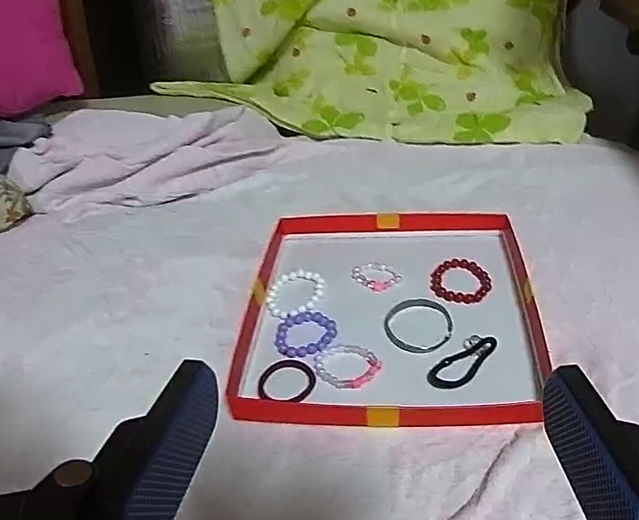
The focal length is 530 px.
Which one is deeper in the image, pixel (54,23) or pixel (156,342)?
Pixel (54,23).
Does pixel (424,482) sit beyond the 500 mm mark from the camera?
No.
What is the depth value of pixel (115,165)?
777 mm.
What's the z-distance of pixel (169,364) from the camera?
487 mm.
